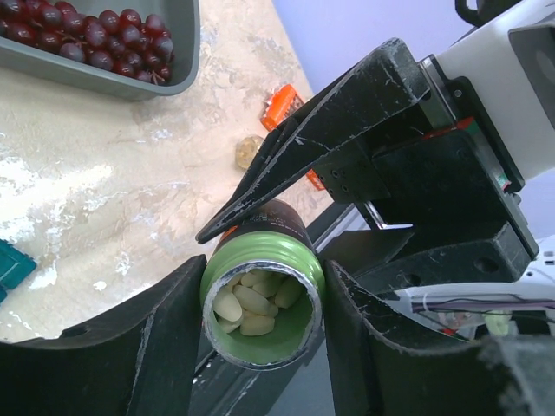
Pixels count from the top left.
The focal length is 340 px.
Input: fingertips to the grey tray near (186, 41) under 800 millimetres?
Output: Yes.
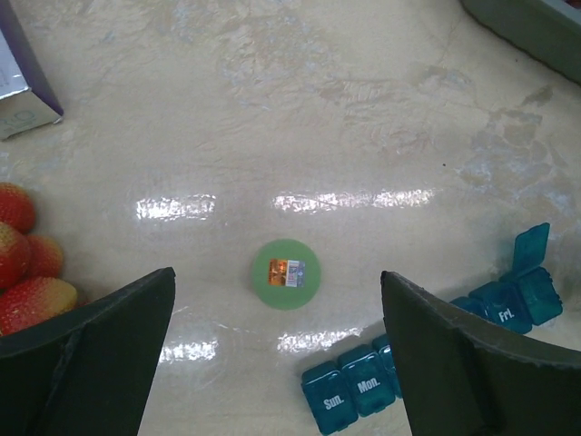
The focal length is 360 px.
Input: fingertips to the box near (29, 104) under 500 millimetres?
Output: Yes.
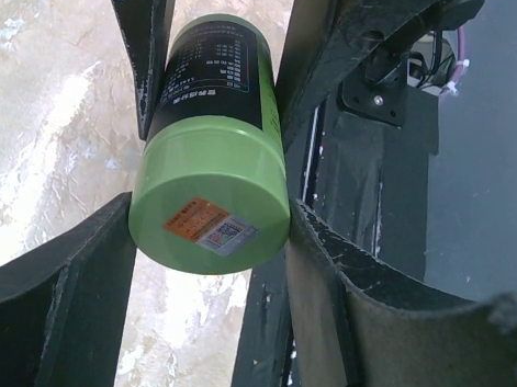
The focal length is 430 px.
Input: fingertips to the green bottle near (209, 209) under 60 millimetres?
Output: Yes.
